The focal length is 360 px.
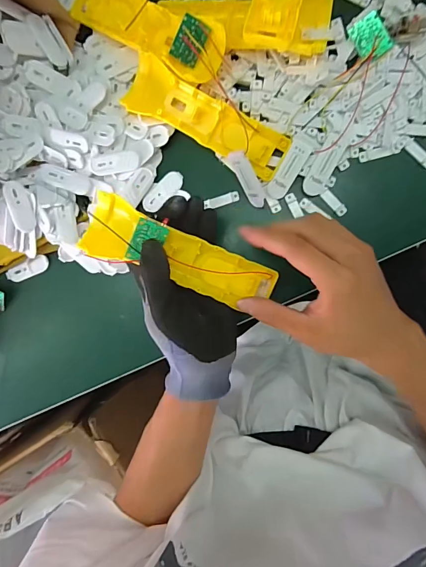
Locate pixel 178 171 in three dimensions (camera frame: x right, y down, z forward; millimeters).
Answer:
(-35, -113, 363)

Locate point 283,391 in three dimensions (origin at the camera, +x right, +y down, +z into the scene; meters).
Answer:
(0.085, 0.130, 0.439)

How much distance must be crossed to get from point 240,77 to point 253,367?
335 millimetres

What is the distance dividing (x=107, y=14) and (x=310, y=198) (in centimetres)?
25.9

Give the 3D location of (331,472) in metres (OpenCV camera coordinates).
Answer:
(0.117, 0.187, 0.362)

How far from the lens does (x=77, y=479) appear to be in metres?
0.670

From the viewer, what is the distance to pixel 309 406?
42.3cm

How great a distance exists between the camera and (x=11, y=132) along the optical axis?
34.4 cm

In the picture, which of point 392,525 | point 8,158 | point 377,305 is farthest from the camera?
point 8,158

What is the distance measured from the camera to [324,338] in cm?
27.6

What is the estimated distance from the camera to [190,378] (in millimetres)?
303

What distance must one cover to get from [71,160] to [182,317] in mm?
201

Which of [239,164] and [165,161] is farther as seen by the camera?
[165,161]

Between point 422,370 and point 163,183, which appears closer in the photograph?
point 422,370

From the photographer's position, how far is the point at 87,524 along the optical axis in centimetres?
34.9

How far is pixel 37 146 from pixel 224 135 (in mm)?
177

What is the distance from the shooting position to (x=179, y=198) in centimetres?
30.4

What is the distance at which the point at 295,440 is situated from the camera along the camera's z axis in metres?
0.395

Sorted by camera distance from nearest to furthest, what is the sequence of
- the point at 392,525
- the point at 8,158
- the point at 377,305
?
the point at 377,305
the point at 392,525
the point at 8,158

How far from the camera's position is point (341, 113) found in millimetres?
329

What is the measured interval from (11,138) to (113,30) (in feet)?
0.463

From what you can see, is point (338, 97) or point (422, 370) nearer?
point (422, 370)

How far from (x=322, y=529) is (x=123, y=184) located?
14.67 inches
